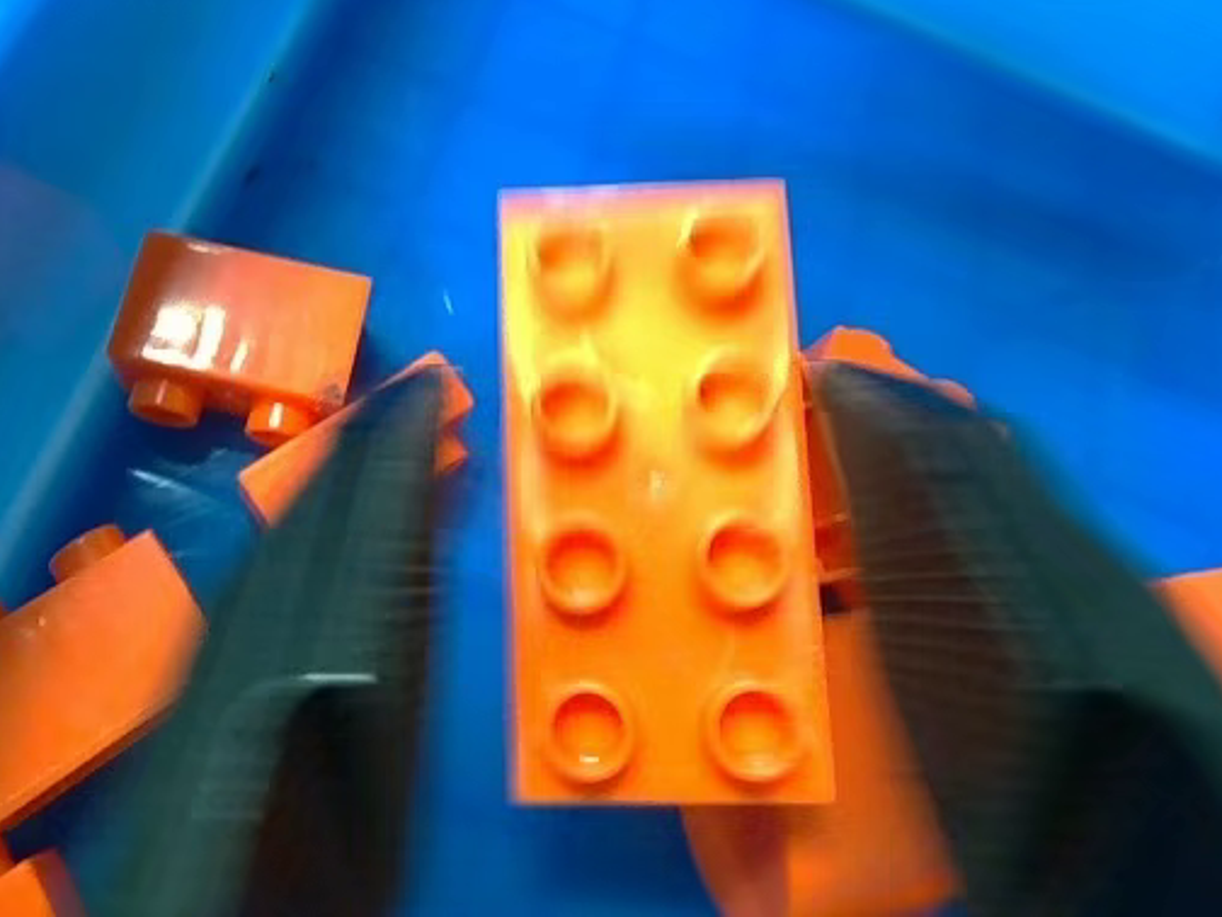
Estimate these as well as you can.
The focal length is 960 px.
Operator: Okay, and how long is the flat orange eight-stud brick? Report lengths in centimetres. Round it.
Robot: 6cm
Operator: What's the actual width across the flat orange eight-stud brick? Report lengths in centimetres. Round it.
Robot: 3cm
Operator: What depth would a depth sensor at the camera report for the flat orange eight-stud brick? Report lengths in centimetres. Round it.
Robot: 9cm
